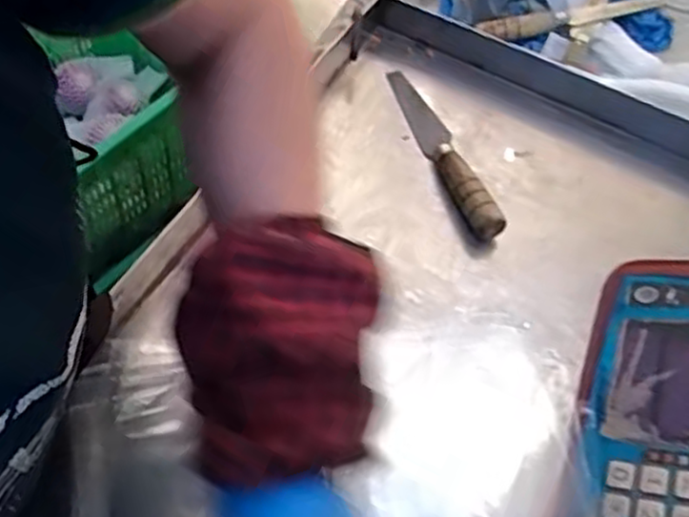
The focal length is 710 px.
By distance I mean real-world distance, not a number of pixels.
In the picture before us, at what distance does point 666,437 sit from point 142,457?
34.4 cm

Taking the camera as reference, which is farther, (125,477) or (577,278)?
(577,278)

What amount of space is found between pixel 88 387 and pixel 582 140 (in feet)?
1.632

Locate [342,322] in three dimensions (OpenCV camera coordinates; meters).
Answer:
(-0.001, 0.029, 0.324)

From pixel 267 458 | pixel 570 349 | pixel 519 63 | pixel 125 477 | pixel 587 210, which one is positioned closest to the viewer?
pixel 267 458

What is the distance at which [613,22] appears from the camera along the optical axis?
0.756 metres

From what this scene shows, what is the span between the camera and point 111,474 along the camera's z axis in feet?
1.556

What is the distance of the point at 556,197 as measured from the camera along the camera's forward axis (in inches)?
24.67

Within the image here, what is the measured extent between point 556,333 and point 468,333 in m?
0.069

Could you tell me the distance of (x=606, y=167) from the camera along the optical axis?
66.4cm

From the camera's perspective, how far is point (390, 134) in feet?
2.142

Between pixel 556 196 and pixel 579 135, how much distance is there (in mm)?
102

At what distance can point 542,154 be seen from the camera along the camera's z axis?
656mm

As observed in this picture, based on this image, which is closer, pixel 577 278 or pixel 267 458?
pixel 267 458

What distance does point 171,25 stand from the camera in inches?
12.94

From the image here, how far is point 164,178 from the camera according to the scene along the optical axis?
114.8 centimetres

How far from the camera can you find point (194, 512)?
47.5cm

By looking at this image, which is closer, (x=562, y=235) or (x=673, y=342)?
(x=673, y=342)

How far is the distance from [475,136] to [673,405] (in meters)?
0.279

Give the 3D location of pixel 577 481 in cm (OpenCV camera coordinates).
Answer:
(15.2, 14.6, 48.5)

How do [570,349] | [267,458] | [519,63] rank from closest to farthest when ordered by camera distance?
[267,458] → [570,349] → [519,63]

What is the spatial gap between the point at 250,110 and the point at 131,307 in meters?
0.274

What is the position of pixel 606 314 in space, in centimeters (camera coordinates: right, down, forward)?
(19.6, 4.2, 55.5)
